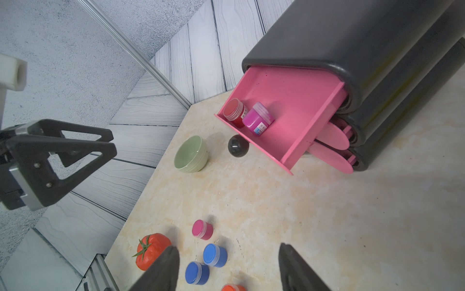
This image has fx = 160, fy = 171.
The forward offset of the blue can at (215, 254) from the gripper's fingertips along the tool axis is twelve centimetres.
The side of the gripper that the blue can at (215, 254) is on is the left.
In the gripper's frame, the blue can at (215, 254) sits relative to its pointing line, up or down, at nineteen centimetres down.
